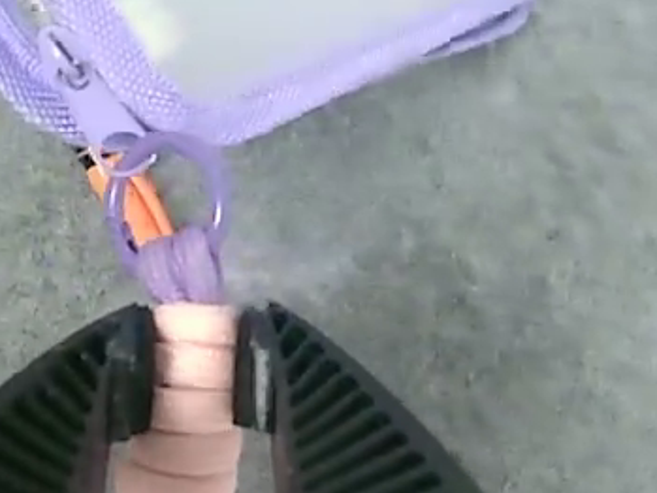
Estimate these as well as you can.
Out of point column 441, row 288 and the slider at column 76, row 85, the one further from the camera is point column 441, row 288.
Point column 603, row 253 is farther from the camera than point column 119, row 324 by 216 mm.
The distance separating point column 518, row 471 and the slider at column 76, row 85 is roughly 221 mm.
